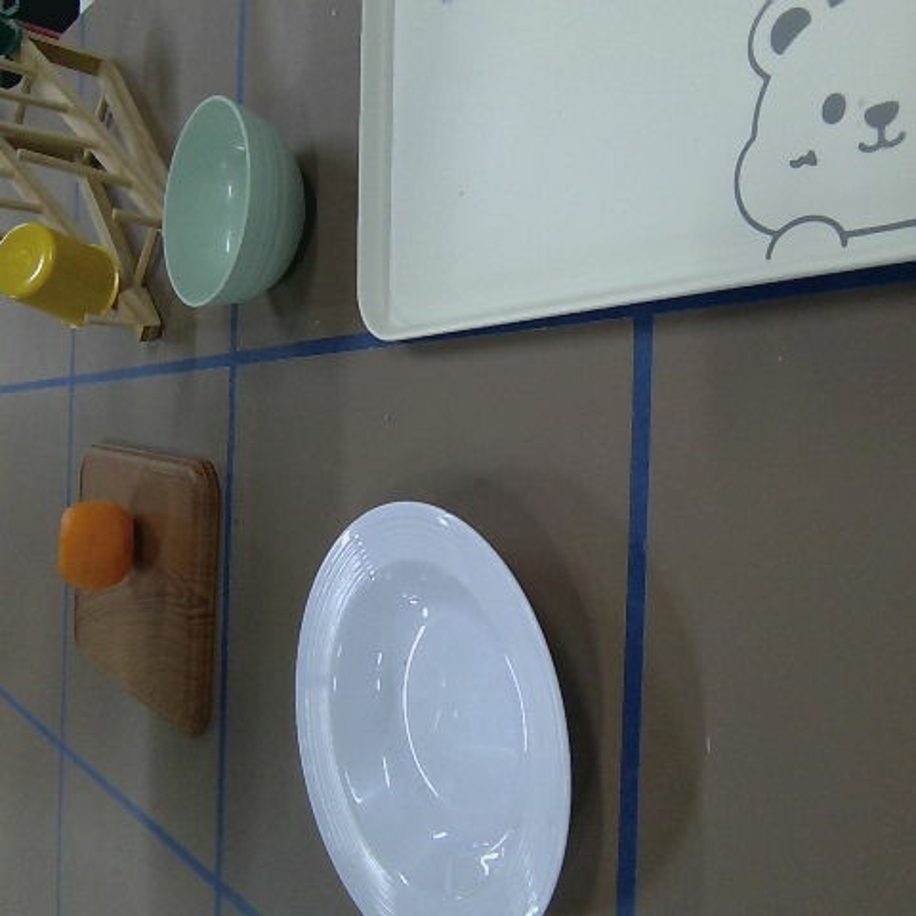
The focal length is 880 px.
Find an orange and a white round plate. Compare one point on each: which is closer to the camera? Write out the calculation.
Orange: at (96, 525), depth: about 72.8 cm
White round plate: at (430, 707), depth: about 46.3 cm
Compare the depths: 46.3 < 72.8
Closer: white round plate
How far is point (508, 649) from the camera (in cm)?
38.7
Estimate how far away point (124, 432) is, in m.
0.831
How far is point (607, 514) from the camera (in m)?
0.385
